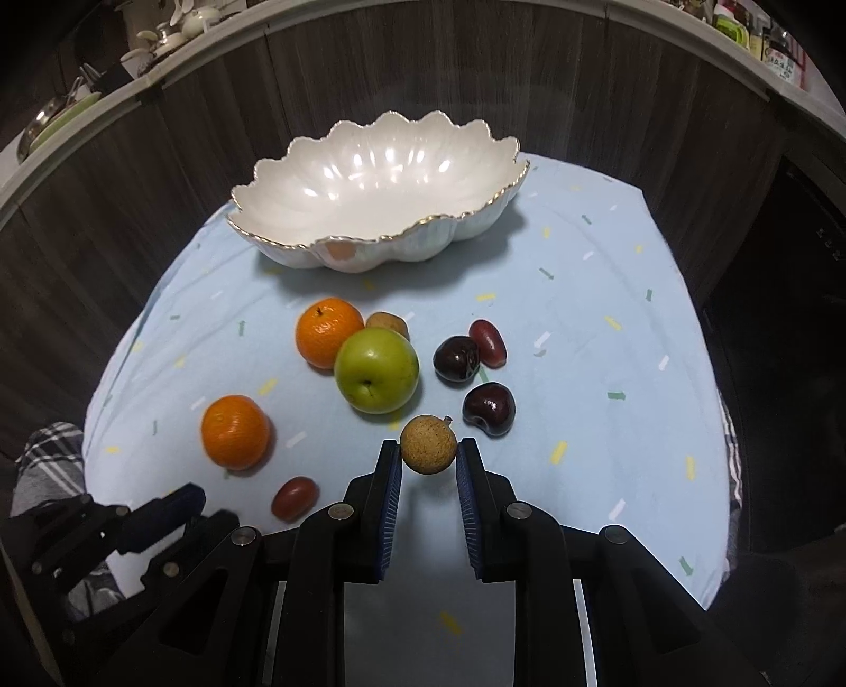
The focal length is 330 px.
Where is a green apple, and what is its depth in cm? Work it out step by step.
Position in the image: (377, 377)
Edges: (347, 338), (407, 402)
Apparent size = √((407 - 347)² + (402 - 338)²) = 88 px
Physical size ≈ 4.7 cm
Distance = focal length × physical size / apparent size = 330 × 4.7 / 88 = 17.6 cm
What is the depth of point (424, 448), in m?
0.112
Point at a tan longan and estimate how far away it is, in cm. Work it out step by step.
Position in the image: (427, 444)
Edges: (428, 415), (428, 474)
Apparent size = 474 - 415 = 59 px
Physical size ≈ 2.2 cm
Distance = focal length × physical size / apparent size = 330 × 2.2 / 59 = 12.3 cm
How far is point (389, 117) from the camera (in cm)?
32.4
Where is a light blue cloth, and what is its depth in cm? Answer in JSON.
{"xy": [608, 370], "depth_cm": 19.4}
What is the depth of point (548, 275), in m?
0.246
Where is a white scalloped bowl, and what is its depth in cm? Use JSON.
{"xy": [381, 175], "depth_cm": 34.3}
